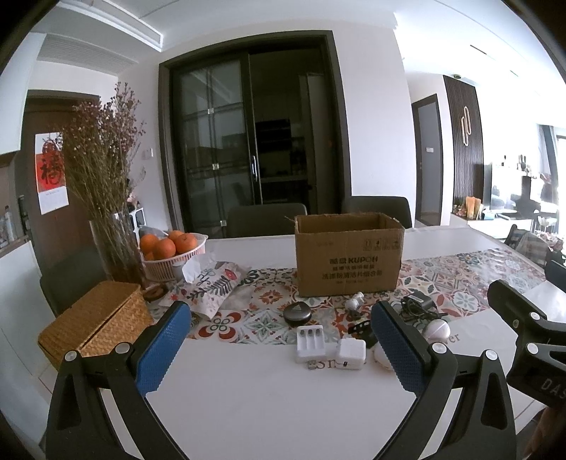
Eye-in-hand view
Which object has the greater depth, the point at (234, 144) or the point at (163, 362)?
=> point at (234, 144)
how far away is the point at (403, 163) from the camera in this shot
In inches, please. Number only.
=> 59.0
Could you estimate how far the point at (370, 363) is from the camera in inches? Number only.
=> 11.1
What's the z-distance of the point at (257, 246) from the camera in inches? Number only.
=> 31.7
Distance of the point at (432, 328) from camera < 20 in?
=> Yes
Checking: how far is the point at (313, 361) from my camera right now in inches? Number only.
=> 11.8
